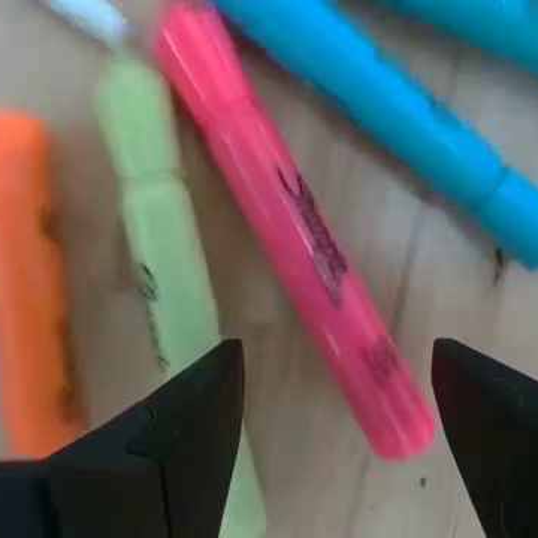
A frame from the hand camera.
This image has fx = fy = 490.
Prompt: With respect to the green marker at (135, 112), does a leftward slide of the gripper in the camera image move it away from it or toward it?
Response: toward it

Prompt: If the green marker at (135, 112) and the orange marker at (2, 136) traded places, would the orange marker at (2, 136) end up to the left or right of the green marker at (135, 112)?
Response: right

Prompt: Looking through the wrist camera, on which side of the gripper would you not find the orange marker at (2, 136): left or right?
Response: right

